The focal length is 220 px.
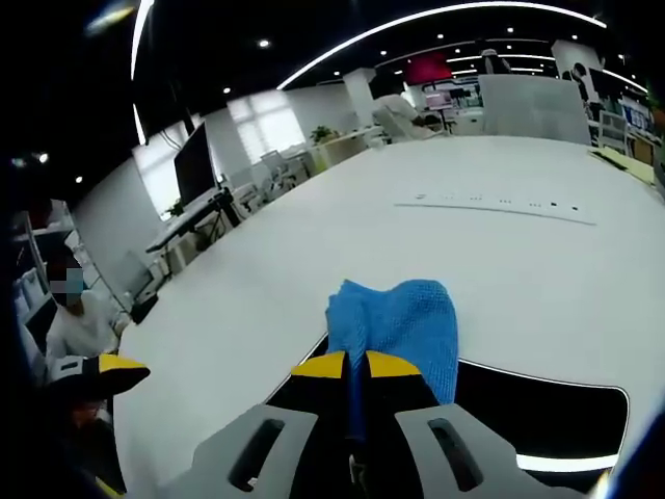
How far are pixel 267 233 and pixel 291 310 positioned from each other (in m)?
0.254

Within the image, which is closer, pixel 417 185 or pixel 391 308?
pixel 391 308

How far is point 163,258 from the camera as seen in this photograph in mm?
1768

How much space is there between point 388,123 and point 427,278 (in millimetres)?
1667

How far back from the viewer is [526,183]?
0.243 m

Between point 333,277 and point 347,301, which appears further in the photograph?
point 333,277

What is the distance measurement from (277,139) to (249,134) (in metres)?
0.638

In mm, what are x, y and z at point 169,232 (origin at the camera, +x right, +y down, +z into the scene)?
(-472, -62, 443)

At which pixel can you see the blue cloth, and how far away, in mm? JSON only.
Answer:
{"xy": [400, 327], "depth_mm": 118}

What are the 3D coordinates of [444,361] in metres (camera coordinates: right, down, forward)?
(0.052, 0.056, 0.097)

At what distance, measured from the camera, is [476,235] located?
0.649 feet

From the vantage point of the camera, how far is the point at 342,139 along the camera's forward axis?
316.7 cm

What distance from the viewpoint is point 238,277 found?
306 mm

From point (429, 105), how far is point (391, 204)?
2.608 meters

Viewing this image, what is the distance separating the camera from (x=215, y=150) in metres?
3.373

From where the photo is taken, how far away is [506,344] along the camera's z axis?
4.03 inches

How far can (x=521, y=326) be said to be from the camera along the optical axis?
4.16 inches
